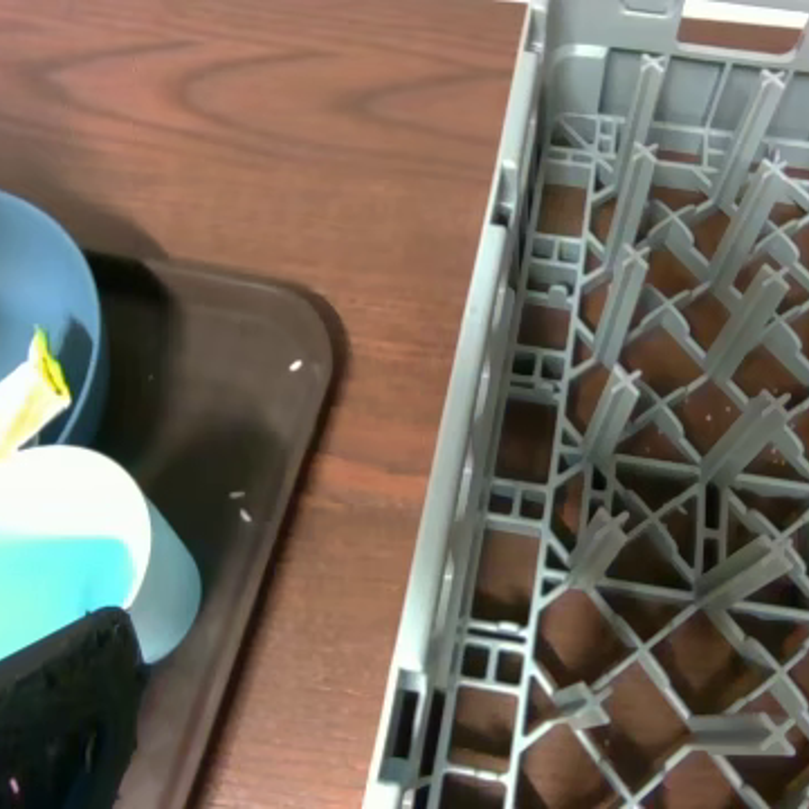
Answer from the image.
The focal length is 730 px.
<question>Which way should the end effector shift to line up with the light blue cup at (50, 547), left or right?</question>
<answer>left</answer>
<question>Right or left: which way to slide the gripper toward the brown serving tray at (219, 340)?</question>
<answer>left</answer>
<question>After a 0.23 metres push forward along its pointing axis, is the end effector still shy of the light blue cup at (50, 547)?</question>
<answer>no</answer>
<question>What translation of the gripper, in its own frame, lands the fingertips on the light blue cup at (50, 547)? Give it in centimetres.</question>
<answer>left: 16.3 centimetres, down: 9.1 centimetres, forward: 15.0 centimetres</answer>
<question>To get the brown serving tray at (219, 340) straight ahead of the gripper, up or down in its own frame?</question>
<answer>down</answer>
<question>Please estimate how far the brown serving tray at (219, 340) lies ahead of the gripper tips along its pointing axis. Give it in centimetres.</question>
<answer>27.1 centimetres</answer>
